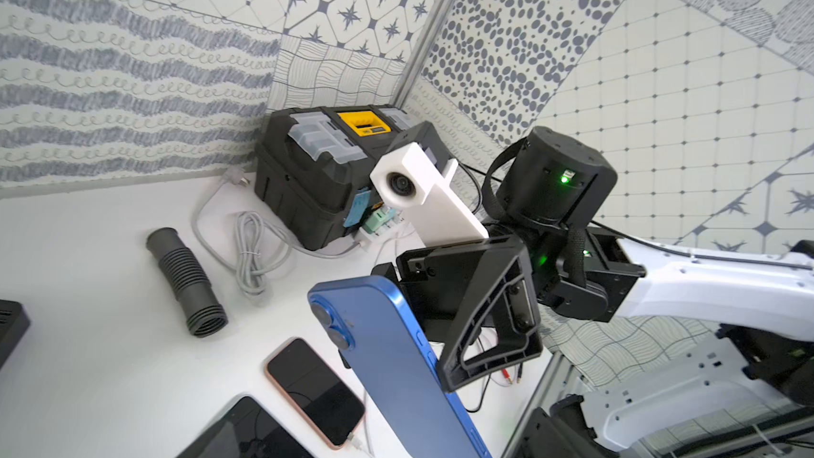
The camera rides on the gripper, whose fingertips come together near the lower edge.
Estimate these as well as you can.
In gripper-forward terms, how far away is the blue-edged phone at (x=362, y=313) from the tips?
~3 in

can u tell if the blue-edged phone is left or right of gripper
left

